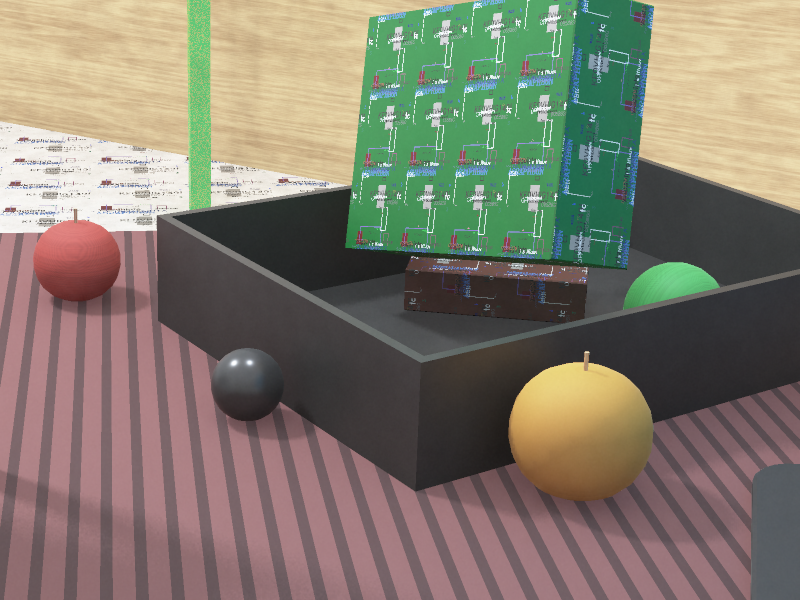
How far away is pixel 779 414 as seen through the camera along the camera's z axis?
3.259 feet

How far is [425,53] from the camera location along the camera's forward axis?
1.056m

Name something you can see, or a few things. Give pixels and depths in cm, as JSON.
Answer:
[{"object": "box", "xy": [502, 132], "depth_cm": 98.3}]

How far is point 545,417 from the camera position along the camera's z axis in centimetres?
84.3

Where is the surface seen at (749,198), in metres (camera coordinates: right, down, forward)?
(0.252, -0.073, 1.174)

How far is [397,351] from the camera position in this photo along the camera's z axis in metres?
0.868

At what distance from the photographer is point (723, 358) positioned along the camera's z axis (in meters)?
0.994

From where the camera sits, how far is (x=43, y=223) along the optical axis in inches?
159.16

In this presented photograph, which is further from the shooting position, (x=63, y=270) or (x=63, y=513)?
(x=63, y=270)

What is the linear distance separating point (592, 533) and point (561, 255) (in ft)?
0.586

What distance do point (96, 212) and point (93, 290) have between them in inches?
121.53

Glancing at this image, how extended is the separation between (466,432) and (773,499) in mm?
167

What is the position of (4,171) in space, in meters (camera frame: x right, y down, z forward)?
(-1.088, -0.353, 4.473)

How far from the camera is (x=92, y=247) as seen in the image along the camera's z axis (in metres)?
1.109

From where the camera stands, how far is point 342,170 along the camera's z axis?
175.62 inches

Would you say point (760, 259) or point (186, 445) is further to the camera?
point (760, 259)

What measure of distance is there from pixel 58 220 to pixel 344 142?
82.4 cm

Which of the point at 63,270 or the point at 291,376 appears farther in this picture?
the point at 63,270
